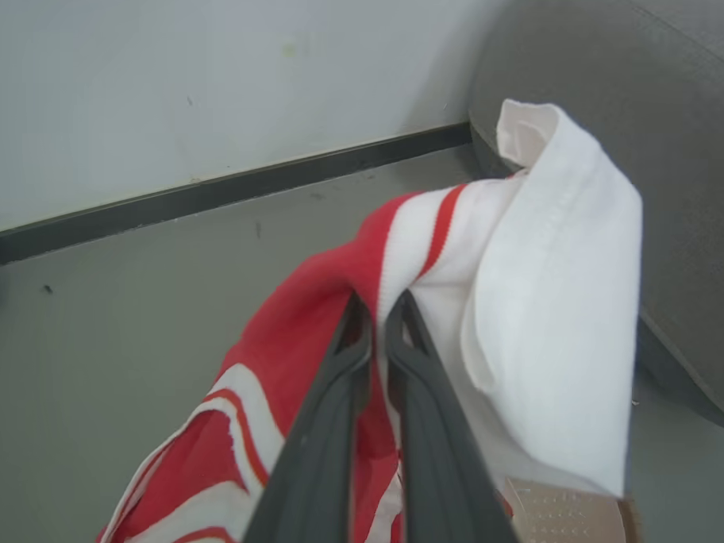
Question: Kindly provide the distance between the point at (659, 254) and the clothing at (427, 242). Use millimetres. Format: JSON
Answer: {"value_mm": 365}

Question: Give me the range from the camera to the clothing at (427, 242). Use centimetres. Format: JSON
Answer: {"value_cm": 10}

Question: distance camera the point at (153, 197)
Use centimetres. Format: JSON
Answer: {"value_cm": 48}

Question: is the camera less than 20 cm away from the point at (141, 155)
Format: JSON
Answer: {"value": false}

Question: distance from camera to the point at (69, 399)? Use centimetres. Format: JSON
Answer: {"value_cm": 40}

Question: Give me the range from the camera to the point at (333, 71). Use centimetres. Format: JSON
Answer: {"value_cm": 44}

